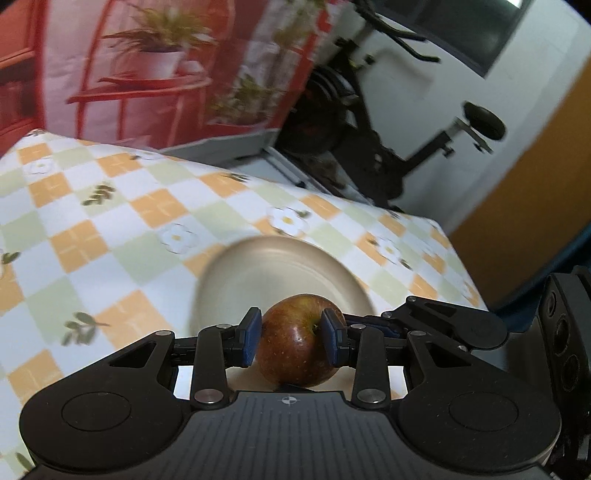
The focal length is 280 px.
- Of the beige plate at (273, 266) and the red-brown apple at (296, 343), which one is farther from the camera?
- the beige plate
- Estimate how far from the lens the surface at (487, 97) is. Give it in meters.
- 0.90 meters
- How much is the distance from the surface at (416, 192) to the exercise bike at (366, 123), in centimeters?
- 49 centimeters
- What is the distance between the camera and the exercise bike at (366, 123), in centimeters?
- 109 centimeters
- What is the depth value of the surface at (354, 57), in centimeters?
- 100 centimeters
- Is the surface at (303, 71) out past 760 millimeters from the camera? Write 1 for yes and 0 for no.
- 1
